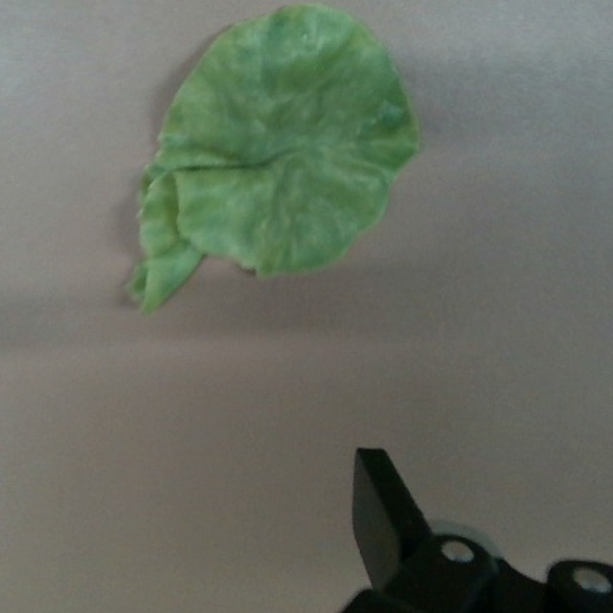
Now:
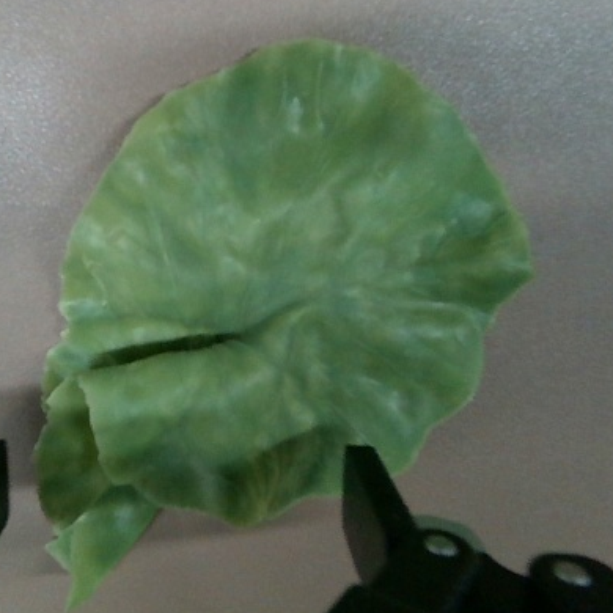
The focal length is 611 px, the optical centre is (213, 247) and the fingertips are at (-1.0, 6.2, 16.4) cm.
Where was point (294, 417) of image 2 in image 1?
[282, 216]
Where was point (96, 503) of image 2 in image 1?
[166, 252]
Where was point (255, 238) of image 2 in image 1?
[272, 111]
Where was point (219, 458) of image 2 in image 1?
[242, 226]
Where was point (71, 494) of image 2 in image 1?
[155, 243]
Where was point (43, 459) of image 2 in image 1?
[142, 220]
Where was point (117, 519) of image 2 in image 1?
[177, 262]
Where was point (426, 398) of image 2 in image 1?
[354, 217]
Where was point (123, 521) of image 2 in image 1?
[180, 263]
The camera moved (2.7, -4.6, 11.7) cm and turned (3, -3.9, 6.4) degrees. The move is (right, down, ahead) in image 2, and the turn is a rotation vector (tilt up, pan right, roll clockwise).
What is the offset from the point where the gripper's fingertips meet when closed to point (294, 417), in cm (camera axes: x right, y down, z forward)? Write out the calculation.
Match in image 1: (282, 216)
Lens distortion: small
With the camera's turn undone = (282, 216) rotated by (-3, 3.9, -6.4) degrees = (322, 238)
Disparity in y = 238 - 417 = -179 px
Pixels from centre = 238 - 247 = -9 px
Depth = (focal length * move down - pixels from centre * move ahead) / disparity = (611 * (-4.6) - (-9) * 11.7) / (-179) = (-2810.6 - (-105.3)) / (-179) = -2705.3 / (-179) = 15.1 cm
Right of the camera = (x - centre x) * depth / focal length = (294 - 213) * 15.1 / 611 = 2.0 cm
Down from the camera = (y - centre y) * depth / focal length = (417 - 247) * 15.1 / 611 = 4.2 cm
Offset = (right, down, depth) - fingertips = (2.0, 4.2, 15.1) - (-1.0, 6.2, 16.4) = (3.0, -2.0, -1.3) cm
Is that point where the fingertips would close? no
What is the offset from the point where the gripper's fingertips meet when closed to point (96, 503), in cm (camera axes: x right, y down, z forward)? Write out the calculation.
Match in image 1: (166, 252)
Lens distortion: small
With the camera's turn undone = (166, 252) rotated by (-3, 3.9, -6.4) degrees = (210, 287)
Disparity in y = 287 - 503 = -216 px
Pixels from centre = 287 - 247 = 40 px
Depth = (focal length * move down - pixels from centre * move ahead) / disparity = (611 * (-4.6) - 40 * 11.7) / (-216) = (-2810.6 - 468) / (-216) = -3278.6 / (-216) = 15.2 cm
Right of the camera = (x - centre x) * depth / focal length = (96 - 213) * 15.2 / 611 = -2.9 cm
Down from the camera = (y - centre y) * depth / focal length = (503 - 247) * 15.2 / 611 = 6.4 cm
Offset = (right, down, depth) - fingertips = (-2.9, 6.4, 15.2) - (-1.0, 6.2, 16.4) = (-1.9, 0.2, -1.2) cm
Is that point where the fingertips would close? yes
